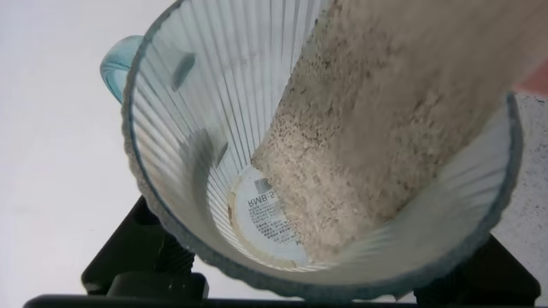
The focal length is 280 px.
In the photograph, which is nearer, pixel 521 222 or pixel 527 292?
pixel 527 292

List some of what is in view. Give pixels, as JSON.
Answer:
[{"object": "cup", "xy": [223, 137]}, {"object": "powder", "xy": [377, 145]}]

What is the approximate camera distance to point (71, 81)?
34.1 centimetres

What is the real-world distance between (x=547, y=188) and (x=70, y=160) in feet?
1.660

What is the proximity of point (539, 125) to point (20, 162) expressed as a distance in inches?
21.21

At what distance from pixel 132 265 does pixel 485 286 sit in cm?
8.5

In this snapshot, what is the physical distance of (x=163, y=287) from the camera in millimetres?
61

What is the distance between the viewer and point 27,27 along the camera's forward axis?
1.087ft

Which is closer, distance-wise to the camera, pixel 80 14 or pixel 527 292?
pixel 527 292

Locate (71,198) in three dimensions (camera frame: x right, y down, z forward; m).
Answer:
(-0.263, 0.060, 0.366)

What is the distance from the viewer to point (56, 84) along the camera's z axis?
0.341 metres

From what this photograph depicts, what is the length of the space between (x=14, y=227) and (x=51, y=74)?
0.215 m

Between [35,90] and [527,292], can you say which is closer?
[527,292]

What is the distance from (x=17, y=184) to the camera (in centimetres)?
35.8

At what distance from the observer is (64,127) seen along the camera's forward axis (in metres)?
0.350

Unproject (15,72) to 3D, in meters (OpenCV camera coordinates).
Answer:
(-0.311, -0.099, 0.337)

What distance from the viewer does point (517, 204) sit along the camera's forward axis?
27.1cm

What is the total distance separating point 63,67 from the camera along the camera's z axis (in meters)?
0.338
